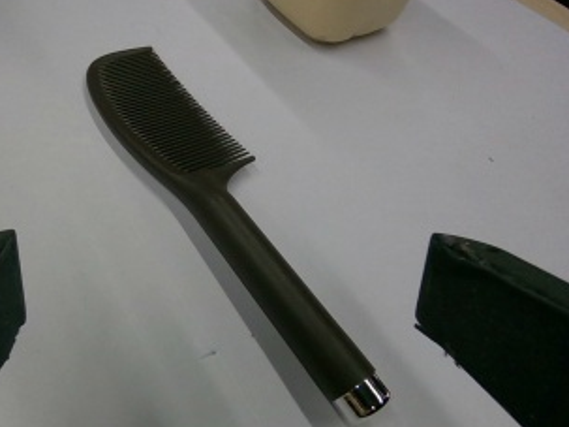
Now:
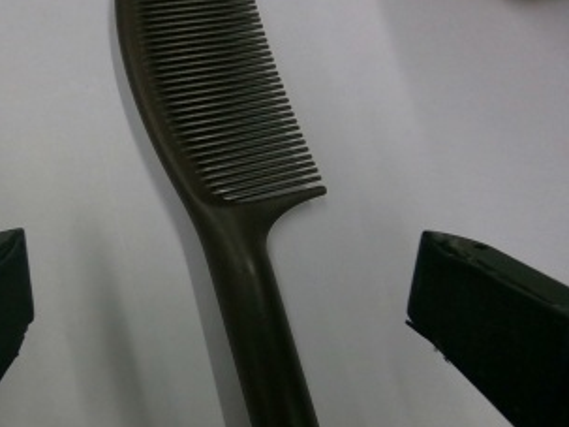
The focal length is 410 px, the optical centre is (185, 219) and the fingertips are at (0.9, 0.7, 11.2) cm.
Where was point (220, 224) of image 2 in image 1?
[191, 182]
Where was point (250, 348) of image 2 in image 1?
[239, 247]
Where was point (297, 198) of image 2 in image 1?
[239, 164]
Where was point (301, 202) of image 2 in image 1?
[242, 166]
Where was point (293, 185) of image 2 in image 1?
[233, 158]
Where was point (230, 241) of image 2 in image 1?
[201, 189]
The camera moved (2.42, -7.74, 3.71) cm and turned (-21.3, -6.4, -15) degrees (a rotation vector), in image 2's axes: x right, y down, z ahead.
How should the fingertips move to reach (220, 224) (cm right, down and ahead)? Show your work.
Same point in image 1: (191, 182)
Lens distortion: small
Without the rotation = (191, 182) rotated by (21.3, 6.4, 15) degrees = (273, 25)
Disparity in y = 25 - 224 = -199 px
Pixels from centre = 25 - 219 = -194 px
Depth = (focal length * move down - pixels from centre * move ahead) / disparity = (410 * (-7.74) - (-194) * 3.71) / (-199) = (-3173.4 - (-719.74)) / (-199) = -2453.66 / (-199) = 12.3 cm
Right of the camera = (x - centre x) * depth / focal length = (220 - 185) * 12.3 / 410 = 1.1 cm
Down from the camera = (y - centre y) * depth / focal length = (224 - 219) * 12.3 / 410 = 0.1 cm
From the fingertips = (right, down, depth) - fingertips = (1.1, 0.1, 12.3) - (0.9, 0.7, 11.2) = (0.2, -0.6, 1.1) cm
If I closed now, would that point be between the fingertips? maybe
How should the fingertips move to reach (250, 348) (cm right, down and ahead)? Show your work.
Same point in image 1: (239, 247)
Lens distortion: small
Without the rotation = (239, 247) rotated by (21.3, 6.4, 15) degrees = (301, 112)
Disparity in y = 112 - 348 = -236 px
Pixels from centre = 112 - 219 = -107 px
Depth = (focal length * move down - pixels from centre * move ahead) / disparity = (410 * (-7.74) - (-107) * 3.71) / (-236) = (-3173.4 - (-396.97)) / (-236) = -2776.43 / (-236) = 11.8 cm
Right of the camera = (x - centre x) * depth / focal length = (250 - 185) * 11.8 / 410 = 1.9 cm
Down from the camera = (y - centre y) * depth / focal length = (348 - 219) * 11.8 / 410 = 3.7 cm
From the fingertips = (right, down, depth) - fingertips = (1.9, 3.7, 11.8) - (0.9, 0.7, 11.2) = (1.0, 3.0, 0.6) cm
If I closed now, would that point be between the fingertips? no
